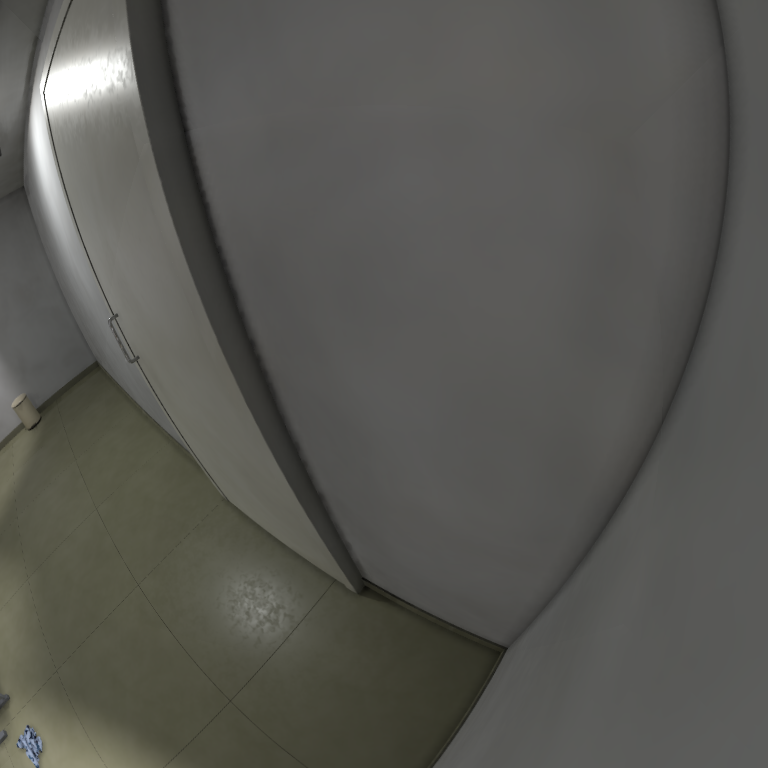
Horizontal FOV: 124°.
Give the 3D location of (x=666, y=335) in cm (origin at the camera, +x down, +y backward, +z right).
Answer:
(-3.8, -21.8, 22.4)

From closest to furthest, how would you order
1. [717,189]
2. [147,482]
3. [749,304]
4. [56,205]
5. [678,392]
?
1. [749,304]
2. [717,189]
3. [678,392]
4. [56,205]
5. [147,482]

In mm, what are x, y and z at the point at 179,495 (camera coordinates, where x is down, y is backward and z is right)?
(648, -1758, -1188)

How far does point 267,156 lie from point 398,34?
207mm

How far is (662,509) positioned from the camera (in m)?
0.189

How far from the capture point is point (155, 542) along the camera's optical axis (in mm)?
1503

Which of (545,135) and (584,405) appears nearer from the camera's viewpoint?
(545,135)

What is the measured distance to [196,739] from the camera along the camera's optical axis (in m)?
0.721

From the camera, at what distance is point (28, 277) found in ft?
7.952

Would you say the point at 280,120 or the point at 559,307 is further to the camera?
the point at 280,120

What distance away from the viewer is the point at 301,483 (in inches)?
31.84

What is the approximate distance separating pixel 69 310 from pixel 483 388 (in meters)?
4.742

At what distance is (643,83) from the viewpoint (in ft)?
0.407

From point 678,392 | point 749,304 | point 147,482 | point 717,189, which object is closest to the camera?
point 749,304

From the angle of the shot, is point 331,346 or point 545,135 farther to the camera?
point 331,346

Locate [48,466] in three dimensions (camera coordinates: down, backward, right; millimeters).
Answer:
(732, -2087, -2977)

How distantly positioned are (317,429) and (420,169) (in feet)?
1.622

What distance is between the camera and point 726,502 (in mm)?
101

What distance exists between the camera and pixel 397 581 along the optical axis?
1009mm

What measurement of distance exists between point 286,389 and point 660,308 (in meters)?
0.572

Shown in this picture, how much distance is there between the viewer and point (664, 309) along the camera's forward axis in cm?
20.8

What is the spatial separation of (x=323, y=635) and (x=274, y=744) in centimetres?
50.6

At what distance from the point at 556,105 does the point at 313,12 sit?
239 mm
